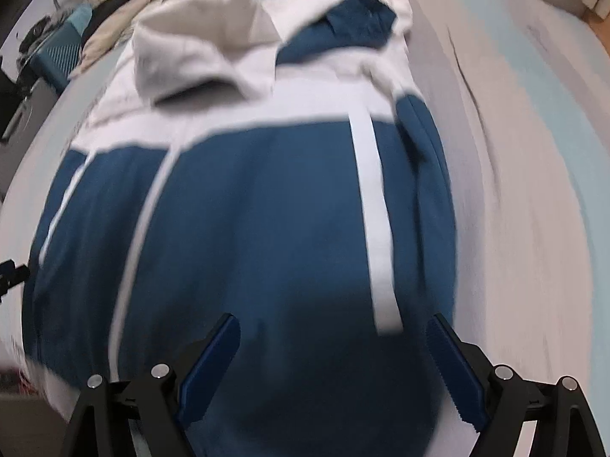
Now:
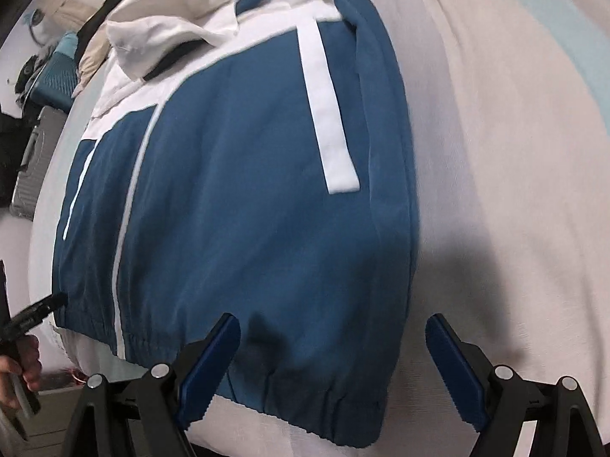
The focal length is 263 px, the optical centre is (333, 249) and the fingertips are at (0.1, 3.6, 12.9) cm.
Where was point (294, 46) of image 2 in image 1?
[347, 140]
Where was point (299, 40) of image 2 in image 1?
[352, 136]
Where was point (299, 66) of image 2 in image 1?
[353, 165]
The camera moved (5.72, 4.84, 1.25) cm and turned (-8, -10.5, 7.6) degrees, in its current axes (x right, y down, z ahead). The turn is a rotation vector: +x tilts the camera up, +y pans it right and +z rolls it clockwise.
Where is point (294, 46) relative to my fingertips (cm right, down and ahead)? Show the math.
In image 1: (347, 140)
Lens distortion: too large to triangulate
Depth by eye ≈ 14.6 cm
Right of the camera ≈ -2.8 cm
Down from the camera ≈ -14.6 cm
Offset = (right, down, depth) - fingertips = (-2.8, -14.6, 14.6) - (0.1, 3.6, 12.9) = (-2.9, -18.2, 1.7) cm
Between the fingers? no
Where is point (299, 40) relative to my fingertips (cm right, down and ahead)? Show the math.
In image 1: (352, 136)
Lens distortion: too large to triangulate
Depth by eye ≈ 14.6 cm
Right of the camera ≈ -2.5 cm
Down from the camera ≈ -15.3 cm
Offset = (right, down, depth) - fingertips = (-2.5, -15.3, 14.6) - (0.1, 3.6, 12.9) = (-2.6, -18.9, 1.7) cm
Between the fingers? no
